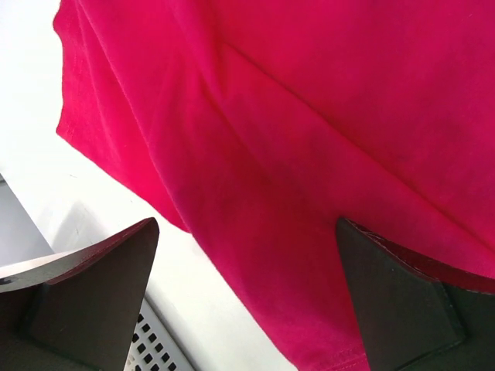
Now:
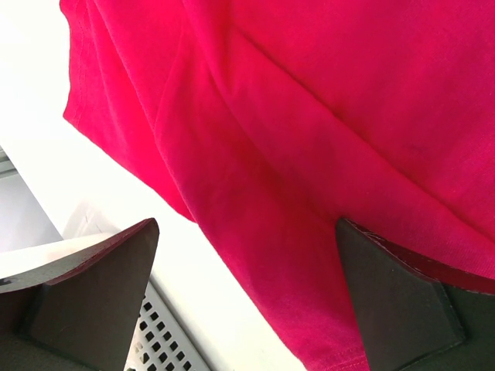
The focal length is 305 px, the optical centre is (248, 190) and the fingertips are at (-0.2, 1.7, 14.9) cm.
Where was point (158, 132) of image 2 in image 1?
[152, 144]
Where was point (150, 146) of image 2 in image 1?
[142, 161]
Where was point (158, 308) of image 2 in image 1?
[150, 320]
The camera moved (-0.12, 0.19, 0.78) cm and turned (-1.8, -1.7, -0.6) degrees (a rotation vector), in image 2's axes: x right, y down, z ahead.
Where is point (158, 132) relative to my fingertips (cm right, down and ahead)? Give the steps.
Match in image 1: (152, 144)
Lens distortion: small
Corrected for the turn = (152, 144) rotated by (1.8, 1.7, 0.6) degrees = (162, 134)
Disparity in x = 162 − 158 = 4 px, too small to triangulate
Depth ≈ 16.8 cm
Right of the camera = (x − centre x) × depth ÷ focal length = (158 − 248) × 16.8 ÷ 305 = -5.0 cm
Down from the camera = (y − centre y) × depth ÷ focal length = (132 − 190) × 16.8 ÷ 305 = -3.2 cm
From the fingertips = (right, down, depth) − fingertips = (-5.0, -3.2, 16.8) − (-0.2, 1.7, 14.9) = (-4.8, -4.9, 1.9) cm
Between the fingers? no
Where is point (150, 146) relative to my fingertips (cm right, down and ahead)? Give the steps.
Match in image 1: (142, 161)
Lens distortion: small
Corrected for the turn = (142, 161) rotated by (1.8, 1.7, 0.6) degrees = (152, 151)
Disparity in y = 151 − 146 = 5 px, too small to triangulate
Depth ≈ 20.7 cm
Right of the camera = (x − centre x) × depth ÷ focal length = (150 − 248) × 20.7 ÷ 305 = -6.7 cm
Down from the camera = (y − centre y) × depth ÷ focal length = (146 − 190) × 20.7 ÷ 305 = -3.0 cm
From the fingertips = (right, down, depth) − fingertips = (-6.7, -3.0, 20.7) − (-0.2, 1.7, 14.9) = (-6.5, -4.7, 5.8) cm
Between the fingers? no
